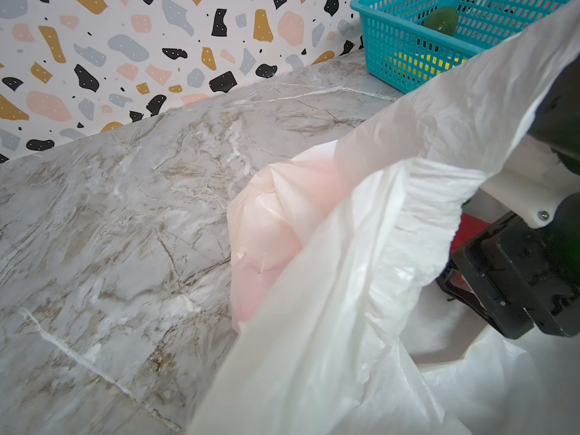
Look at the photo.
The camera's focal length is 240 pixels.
Looking through the camera, point [93, 199] is about 39.0 cm away.
Point [166, 166] lies at roughly 41.3 cm from the camera.
Judging by eye, point [124, 27] is 43.6 cm from the camera.
Ranking point [342, 34] and point [71, 59] by depth, the farther comes out as point [342, 34].
The actual distance between point [342, 34] and point [18, 366] is close to 74.2 cm.
Measured from the camera, point [18, 366] is 25.3 cm away.
